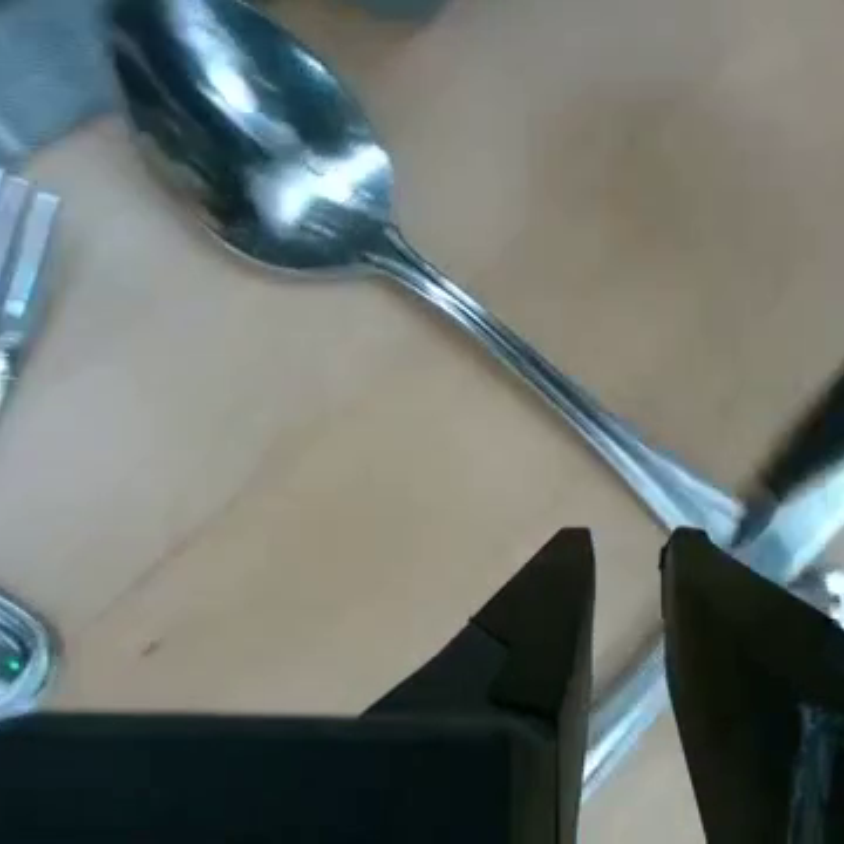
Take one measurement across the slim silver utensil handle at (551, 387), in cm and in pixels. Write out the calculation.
Physical span ≈ 9.6 cm
Edge pixels: (387, 240), (707, 526)
Apparent span = √((707 - 387)² + (526 - 240)²) = 429 px
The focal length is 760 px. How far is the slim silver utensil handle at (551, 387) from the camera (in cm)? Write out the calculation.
Distance = focal length × physical span / apparent span = 760 × 9.6 / 429 = 17.0 cm
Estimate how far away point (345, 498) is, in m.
0.153
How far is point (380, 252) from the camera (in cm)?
15.4
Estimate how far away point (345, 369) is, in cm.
15.4
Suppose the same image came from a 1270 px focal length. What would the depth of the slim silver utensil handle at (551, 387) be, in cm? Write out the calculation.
Distance = focal length × physical span / apparent span = 1270 × 9.6 / 429 = 28.4 cm
